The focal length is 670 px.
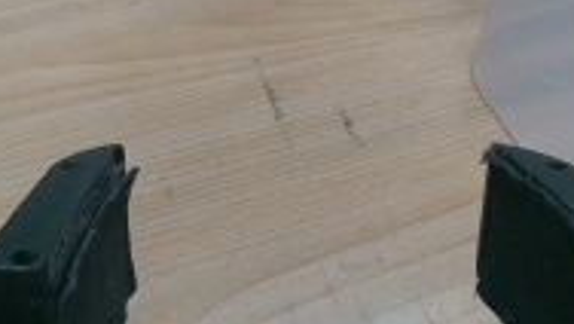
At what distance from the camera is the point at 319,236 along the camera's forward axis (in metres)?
0.200

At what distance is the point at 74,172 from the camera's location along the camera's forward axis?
9.1cm

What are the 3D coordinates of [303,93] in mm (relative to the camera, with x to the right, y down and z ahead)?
(5, -24, 231)

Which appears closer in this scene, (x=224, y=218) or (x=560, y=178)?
(x=560, y=178)

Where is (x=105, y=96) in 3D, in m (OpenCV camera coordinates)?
(-0.064, -0.023, 0.229)

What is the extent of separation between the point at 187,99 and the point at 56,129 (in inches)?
1.81

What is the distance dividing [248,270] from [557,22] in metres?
0.110

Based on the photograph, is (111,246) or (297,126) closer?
(111,246)

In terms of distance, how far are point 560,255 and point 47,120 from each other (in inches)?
7.20

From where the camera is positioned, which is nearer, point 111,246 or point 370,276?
point 111,246

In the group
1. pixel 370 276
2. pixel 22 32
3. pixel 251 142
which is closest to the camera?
pixel 370 276

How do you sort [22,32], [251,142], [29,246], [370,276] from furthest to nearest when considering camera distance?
[22,32] > [251,142] > [370,276] > [29,246]

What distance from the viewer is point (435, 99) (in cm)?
23.0

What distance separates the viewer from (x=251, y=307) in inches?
7.40

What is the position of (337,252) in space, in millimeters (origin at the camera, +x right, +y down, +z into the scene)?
(14, 27, 198)

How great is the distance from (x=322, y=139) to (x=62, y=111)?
0.090 m

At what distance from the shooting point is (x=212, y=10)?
9.97 inches

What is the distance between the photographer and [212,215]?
0.204m

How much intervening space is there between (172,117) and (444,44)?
0.102 m

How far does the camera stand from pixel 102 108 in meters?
0.226

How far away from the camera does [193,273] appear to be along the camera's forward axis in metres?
0.193

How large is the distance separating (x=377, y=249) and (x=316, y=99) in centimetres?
5.9

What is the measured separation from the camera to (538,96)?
20.3 centimetres
